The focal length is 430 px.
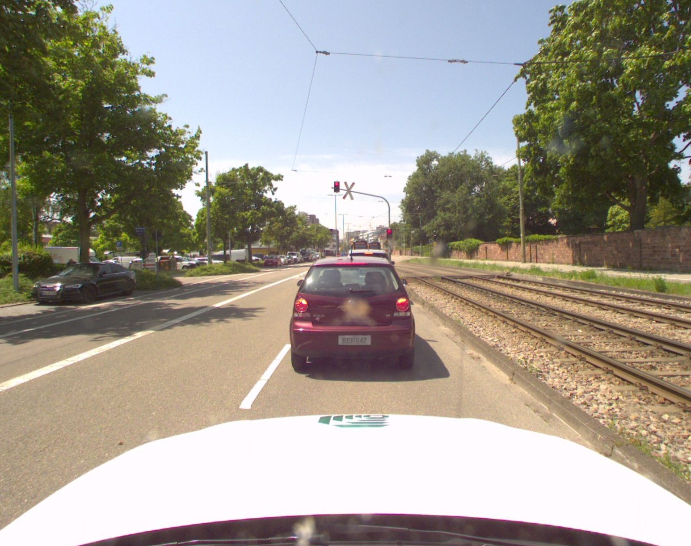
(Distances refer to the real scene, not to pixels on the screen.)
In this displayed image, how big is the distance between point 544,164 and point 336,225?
137ft

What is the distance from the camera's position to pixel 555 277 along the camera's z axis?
19080 millimetres

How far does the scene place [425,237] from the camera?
7621 cm

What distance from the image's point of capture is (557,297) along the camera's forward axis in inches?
523

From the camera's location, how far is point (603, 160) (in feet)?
67.4

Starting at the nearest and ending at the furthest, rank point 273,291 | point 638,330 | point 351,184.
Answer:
point 638,330 → point 273,291 → point 351,184

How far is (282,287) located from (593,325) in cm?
1293

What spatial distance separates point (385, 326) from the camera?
211 inches

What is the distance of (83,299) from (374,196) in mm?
19453

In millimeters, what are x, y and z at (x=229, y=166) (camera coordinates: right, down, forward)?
(-11017, -10045, 40983)

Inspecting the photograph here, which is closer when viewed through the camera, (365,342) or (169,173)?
(365,342)

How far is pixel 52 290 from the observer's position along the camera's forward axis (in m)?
15.1

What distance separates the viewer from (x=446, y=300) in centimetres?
1369

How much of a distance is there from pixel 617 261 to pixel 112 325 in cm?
2508

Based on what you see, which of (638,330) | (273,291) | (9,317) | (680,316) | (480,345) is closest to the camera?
(480,345)

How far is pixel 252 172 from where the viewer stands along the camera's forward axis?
50.0 metres

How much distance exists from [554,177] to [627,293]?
14.7 metres

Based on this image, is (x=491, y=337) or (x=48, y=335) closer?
(x=491, y=337)

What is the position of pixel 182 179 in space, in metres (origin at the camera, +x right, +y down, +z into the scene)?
(-8.47, -4.82, 22.35)

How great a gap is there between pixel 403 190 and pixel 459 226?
13.3 meters

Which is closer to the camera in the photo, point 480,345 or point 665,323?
point 480,345

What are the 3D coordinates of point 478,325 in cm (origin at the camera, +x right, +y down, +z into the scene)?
(277, 105, 902)

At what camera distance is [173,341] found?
759cm
